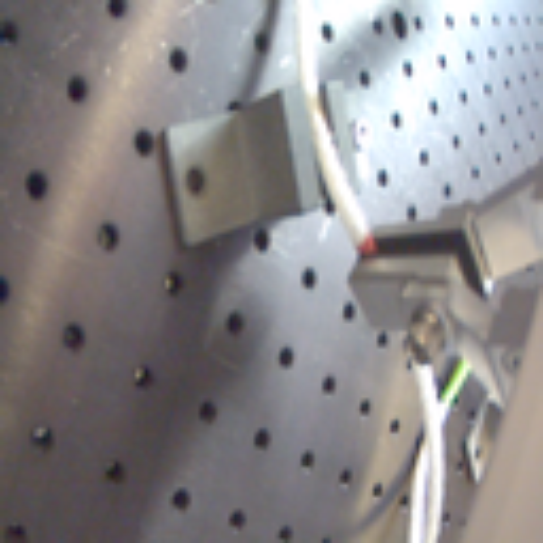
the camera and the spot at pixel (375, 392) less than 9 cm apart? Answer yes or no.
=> no
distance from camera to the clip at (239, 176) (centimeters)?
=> 14.5 cm
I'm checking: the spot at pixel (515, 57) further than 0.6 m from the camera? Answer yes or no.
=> no
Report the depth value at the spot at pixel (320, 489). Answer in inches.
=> 6.8 in
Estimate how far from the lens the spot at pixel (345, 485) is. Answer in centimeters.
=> 18.4 cm
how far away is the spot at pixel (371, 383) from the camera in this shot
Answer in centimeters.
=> 19.0 cm
